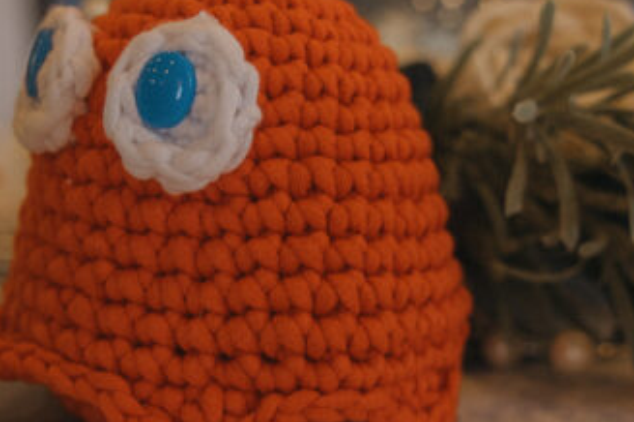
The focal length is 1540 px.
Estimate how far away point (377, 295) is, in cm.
29.9
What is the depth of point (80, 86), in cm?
30.5
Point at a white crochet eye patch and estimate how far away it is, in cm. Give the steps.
Location: (182, 103)
Endpoints: (167, 190), (200, 12)
Size in pixels = sqrt((200 - 167)^2 + (190 - 12)^2) = 181 px
Actual size: about 3.3 cm
Depth = focal length * actual size / size in pixels = 1540 * 3.3 / 181 = 28.1 cm
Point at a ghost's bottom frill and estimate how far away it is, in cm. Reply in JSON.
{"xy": [229, 409], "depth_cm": 29.4}
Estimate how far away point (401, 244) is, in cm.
30.6
